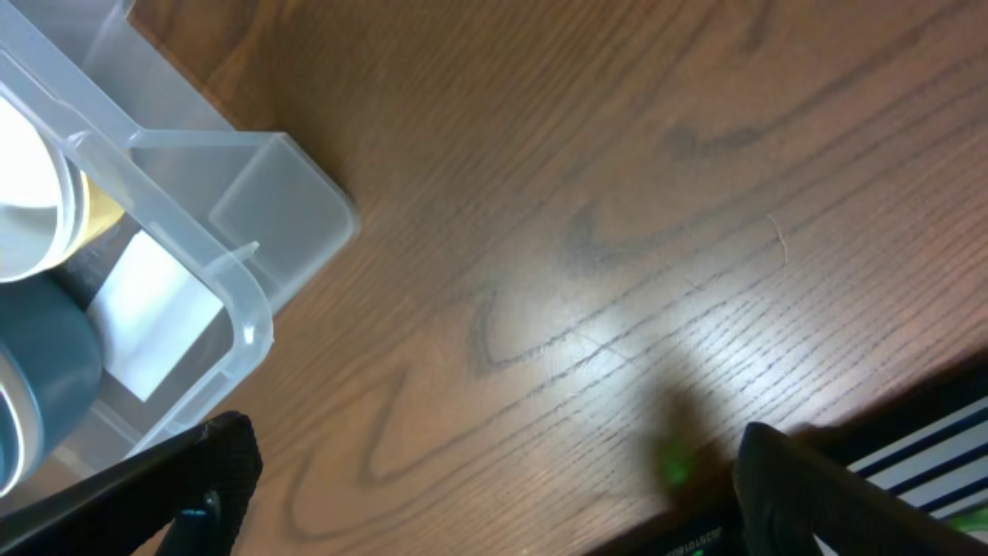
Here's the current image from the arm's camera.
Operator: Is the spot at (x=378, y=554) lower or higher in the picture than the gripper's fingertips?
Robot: Lower
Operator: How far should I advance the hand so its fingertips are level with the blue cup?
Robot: Approx. 18.1 cm
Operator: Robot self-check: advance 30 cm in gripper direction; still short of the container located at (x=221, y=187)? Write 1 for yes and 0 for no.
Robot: 0
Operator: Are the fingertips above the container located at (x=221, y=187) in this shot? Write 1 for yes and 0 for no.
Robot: 0
